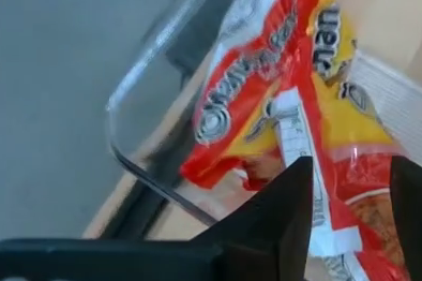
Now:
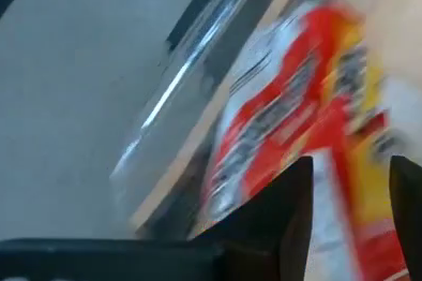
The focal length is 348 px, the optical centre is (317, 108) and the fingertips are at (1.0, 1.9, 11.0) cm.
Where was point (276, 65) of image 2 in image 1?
[261, 21]
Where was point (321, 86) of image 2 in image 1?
[301, 37]
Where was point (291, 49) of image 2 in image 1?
[275, 7]
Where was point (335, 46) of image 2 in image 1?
[315, 1]
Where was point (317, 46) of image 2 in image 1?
[298, 3]
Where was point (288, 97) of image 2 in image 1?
[270, 48]
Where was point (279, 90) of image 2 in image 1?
[262, 41]
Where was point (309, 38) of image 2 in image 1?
out of view
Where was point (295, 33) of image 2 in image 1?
out of view
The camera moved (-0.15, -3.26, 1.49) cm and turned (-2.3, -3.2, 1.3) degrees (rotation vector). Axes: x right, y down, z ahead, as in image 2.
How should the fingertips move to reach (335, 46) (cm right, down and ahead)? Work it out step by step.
Same point in image 1: (315, 1)
Lens distortion: small
With the camera's turn undone = (315, 1) rotated by (2.3, 3.2, -1.3) degrees = (332, -15)
Parallax in y = -15 − 46 = -61 px
Pixels from centre = -15 − 108 = -123 px
Depth = (focal length × move down − pixels from centre × move ahead) / parallax = (348 × (-3.26) − (-123) × 1.49) / (-61) = (-1134.48 − (-183.27)) / (-61) = -951.21 / (-61) = 15.6 cm
Right of the camera = (x − centre x) × depth / focal length = (335 − 317) × 15.6 / 348 = 0.8 cm
Down from the camera = (y − centre y) × depth / focal length = (46 − 108) × 15.6 / 348 = -2.8 cm
Offset = (right, down, depth) − fingertips = (0.8, -2.8, 15.6) − (1.0, 1.9, 11.0) = (-0.2, -4.7, 4.6) cm
Between the fingers? no
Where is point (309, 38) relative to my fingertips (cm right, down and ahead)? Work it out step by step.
Same point in image 1: out of view, so can't triangulate
Depth by eye ≈ 14.9 cm
Right of the camera = (x − centre x) × depth / focal length = (309 − 317) × 14.9 / 348 = -0.3 cm
Down from the camera = (y − centre y) × depth / focal length = (38 − 108) × 14.9 / 348 = -3.0 cm
Offset = (right, down, depth) − fingertips = (-0.3, -3.0, 14.9) − (1.0, 1.9, 11.0) = (-1.3, -4.9, 3.9) cm
Between the fingers? no
